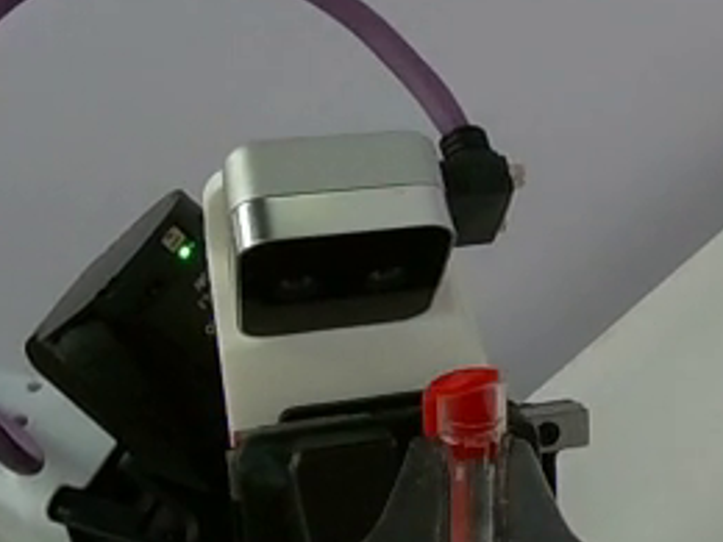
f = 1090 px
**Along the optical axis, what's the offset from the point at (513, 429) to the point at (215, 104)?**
~51.5 cm.

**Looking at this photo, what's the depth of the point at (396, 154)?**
~20.8 cm.

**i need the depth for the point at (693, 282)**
~72.9 cm.

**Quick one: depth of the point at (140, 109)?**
~72.8 cm.

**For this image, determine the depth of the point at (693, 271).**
~74.1 cm.

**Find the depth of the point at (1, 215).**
~73.6 cm.

